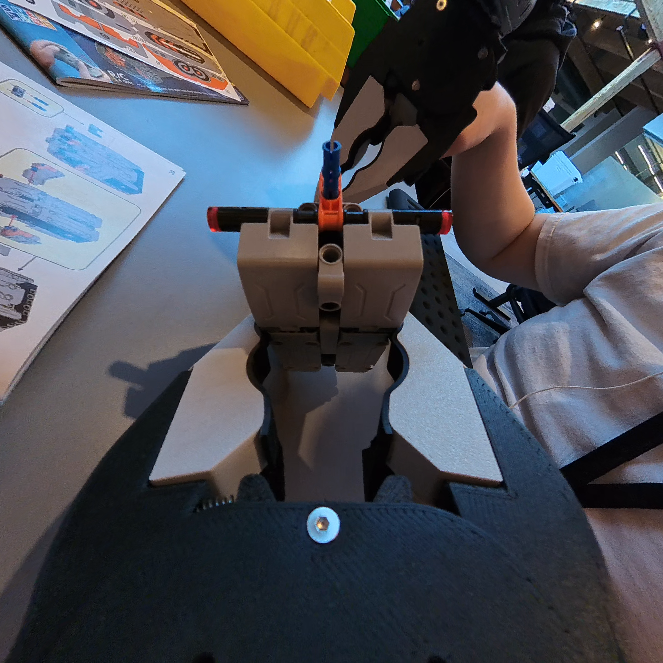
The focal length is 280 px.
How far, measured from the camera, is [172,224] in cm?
18.4

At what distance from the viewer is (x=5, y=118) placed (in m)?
0.151

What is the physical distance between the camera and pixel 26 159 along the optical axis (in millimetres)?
148

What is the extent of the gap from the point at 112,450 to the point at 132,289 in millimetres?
113

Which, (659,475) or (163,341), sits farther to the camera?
(659,475)

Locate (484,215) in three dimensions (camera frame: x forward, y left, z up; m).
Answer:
(0.359, -0.198, 0.149)

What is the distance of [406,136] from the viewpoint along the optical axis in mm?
209

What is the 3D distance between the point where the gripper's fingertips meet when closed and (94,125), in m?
0.198

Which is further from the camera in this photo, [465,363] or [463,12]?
[465,363]

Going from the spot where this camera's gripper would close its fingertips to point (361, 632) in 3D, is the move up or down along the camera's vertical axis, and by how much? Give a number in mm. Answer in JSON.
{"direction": "down", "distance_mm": 57}

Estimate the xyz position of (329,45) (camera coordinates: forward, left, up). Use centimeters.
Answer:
(35.2, 0.3, 36.1)

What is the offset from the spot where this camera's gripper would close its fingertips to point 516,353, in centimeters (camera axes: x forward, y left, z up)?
(15.7, -20.6, -3.8)

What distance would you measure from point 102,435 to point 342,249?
0.125 m

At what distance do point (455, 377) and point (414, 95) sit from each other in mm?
214

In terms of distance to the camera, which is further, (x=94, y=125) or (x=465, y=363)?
(x=465, y=363)

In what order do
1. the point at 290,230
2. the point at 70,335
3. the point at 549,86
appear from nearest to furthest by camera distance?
the point at 290,230 < the point at 70,335 < the point at 549,86

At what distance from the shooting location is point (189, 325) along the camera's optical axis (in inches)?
6.30

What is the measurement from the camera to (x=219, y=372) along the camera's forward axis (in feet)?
0.297

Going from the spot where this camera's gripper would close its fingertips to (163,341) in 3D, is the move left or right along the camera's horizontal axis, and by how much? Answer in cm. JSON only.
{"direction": "left", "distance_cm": 8.9}

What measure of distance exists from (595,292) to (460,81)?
0.823 ft

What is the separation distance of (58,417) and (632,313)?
41.4 centimetres

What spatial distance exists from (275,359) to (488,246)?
0.366 m

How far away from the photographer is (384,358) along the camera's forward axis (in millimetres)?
248

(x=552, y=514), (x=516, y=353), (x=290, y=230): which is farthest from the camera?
(x=516, y=353)

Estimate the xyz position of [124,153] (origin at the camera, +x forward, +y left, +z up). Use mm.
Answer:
(186, 139, 119)

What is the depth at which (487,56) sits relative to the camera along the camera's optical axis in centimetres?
18.1

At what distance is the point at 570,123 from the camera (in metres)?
4.721
